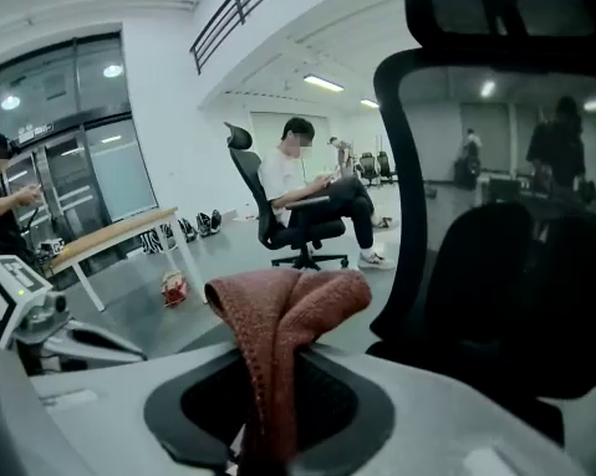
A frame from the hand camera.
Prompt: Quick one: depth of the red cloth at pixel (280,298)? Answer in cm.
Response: 9.6 centimeters

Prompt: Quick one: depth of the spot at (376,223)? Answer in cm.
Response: 140.2 centimeters

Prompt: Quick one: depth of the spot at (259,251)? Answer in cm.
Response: 202.6 centimeters

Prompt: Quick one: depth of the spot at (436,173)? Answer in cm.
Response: 24.9 centimeters

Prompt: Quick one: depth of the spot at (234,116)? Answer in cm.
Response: 341.5 centimeters

